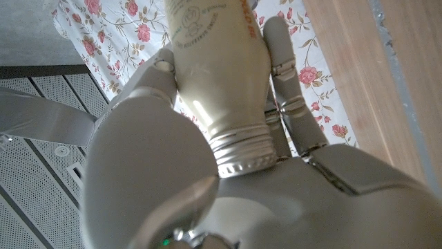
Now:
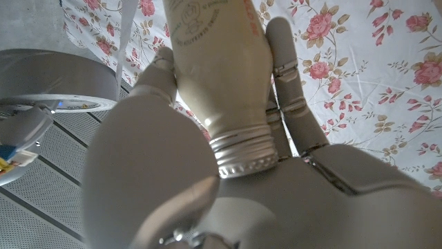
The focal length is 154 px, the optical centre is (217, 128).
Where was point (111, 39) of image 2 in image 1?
[99, 44]
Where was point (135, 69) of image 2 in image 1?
[113, 78]
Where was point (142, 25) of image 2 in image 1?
[134, 46]
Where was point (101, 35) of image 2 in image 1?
[90, 36]
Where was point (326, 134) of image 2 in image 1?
hidden
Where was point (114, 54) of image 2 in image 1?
[96, 57]
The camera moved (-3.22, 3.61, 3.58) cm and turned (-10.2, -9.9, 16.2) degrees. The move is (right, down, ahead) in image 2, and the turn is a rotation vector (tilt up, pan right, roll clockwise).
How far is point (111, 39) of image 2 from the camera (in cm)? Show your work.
Same point in image 1: (99, 44)
Lens distortion: small, but non-square pixels can throw off triangulation
Estimated depth ~ 66.6 cm
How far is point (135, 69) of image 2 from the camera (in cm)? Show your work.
Same point in image 1: (113, 78)
Lens distortion: small, but non-square pixels can throw off triangulation
Estimated depth ~ 71.6 cm
